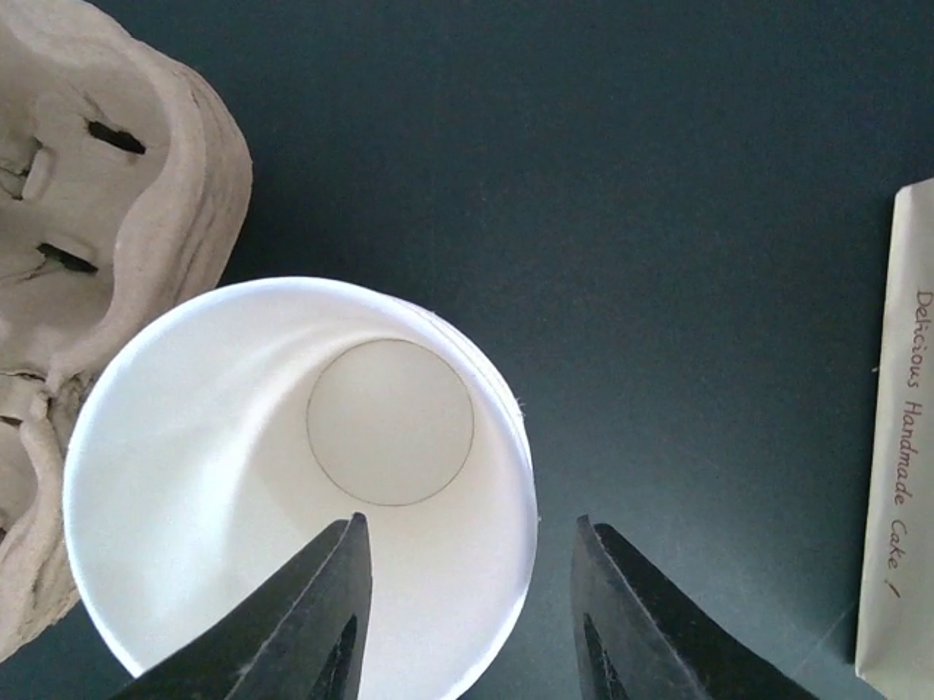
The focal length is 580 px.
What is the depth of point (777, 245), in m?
0.238
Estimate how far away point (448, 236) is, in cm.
24.1
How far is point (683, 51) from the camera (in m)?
0.235
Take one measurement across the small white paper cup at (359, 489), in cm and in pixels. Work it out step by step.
Actual span ≈ 8.6 cm
Edge pixels: (68, 460), (537, 508)
Span in the image = √((537 − 68)² + (508 − 460)²) = 471 px
